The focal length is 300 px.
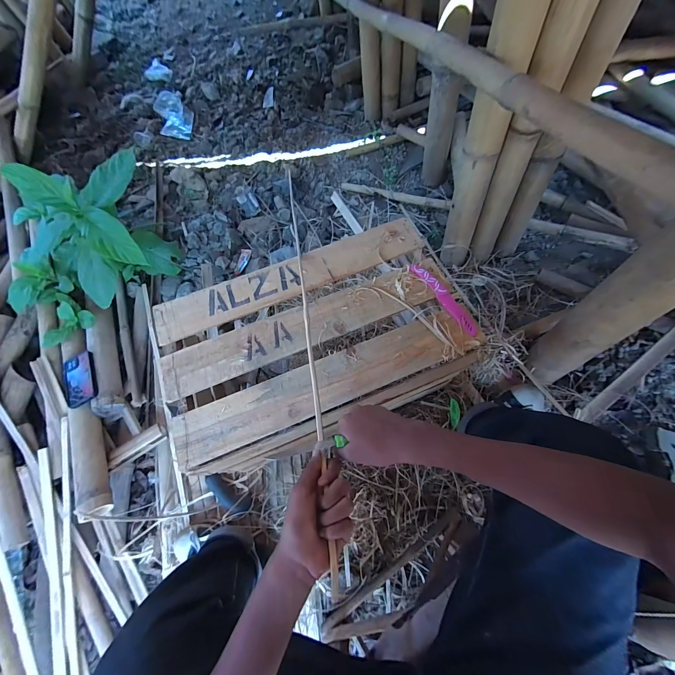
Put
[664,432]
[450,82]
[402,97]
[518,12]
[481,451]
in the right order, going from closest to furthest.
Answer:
1. [481,451]
2. [518,12]
3. [664,432]
4. [450,82]
5. [402,97]

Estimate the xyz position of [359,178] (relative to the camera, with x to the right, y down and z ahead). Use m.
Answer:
(0.097, -0.708, 1.335)

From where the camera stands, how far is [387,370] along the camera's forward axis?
54.8 centimetres

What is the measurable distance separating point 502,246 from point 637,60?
0.874m

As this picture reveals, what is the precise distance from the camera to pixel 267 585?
29.9cm

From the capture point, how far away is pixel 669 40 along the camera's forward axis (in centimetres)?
108.0

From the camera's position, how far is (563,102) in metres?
0.394

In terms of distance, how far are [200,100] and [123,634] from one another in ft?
7.094

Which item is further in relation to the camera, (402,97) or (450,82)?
(402,97)

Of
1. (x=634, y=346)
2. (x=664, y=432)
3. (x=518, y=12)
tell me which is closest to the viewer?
(x=518, y=12)

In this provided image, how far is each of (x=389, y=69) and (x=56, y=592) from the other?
6.635 feet

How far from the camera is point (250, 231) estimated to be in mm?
1265

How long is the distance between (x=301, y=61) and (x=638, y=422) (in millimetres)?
2250

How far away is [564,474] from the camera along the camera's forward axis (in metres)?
0.312

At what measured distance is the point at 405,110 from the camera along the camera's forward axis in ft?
4.634

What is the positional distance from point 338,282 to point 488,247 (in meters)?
0.646

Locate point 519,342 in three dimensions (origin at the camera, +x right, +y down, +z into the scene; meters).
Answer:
(0.487, 0.014, 0.800)

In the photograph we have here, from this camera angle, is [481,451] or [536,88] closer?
[481,451]

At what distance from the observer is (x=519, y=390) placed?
29.48 inches

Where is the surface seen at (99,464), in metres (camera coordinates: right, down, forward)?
(-0.628, 0.336, 0.789)

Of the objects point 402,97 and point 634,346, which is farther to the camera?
point 402,97

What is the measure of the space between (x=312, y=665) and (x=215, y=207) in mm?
1463

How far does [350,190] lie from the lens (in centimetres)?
132.2
